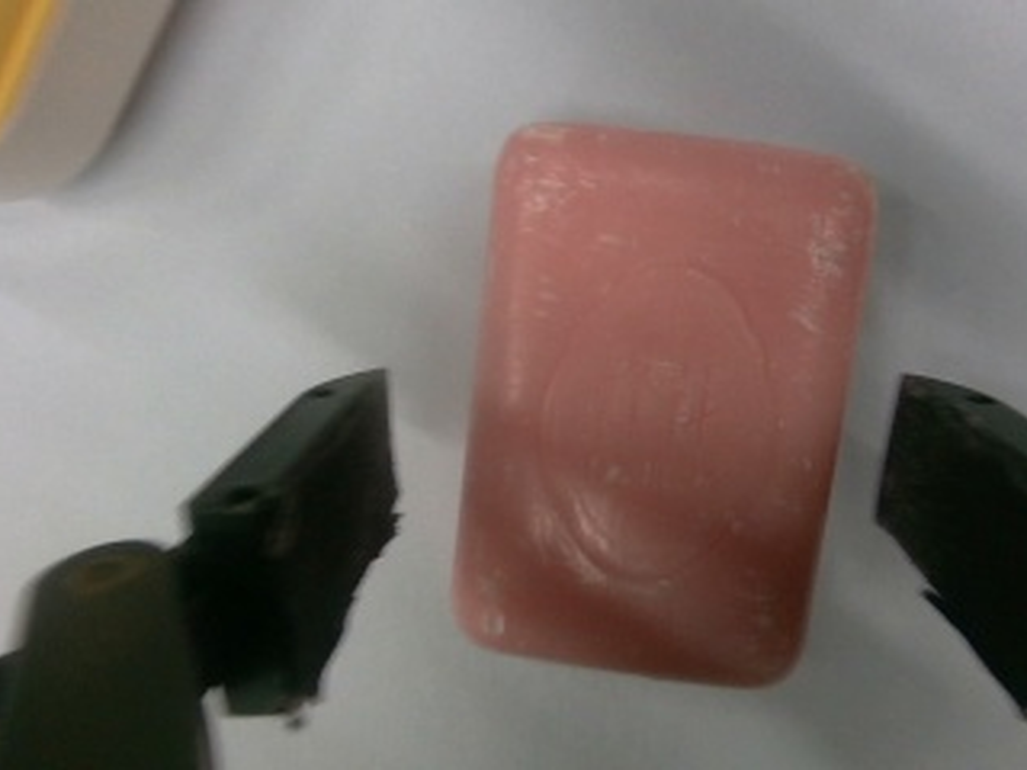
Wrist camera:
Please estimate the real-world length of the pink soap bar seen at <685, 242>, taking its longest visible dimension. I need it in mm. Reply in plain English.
74 millimetres.
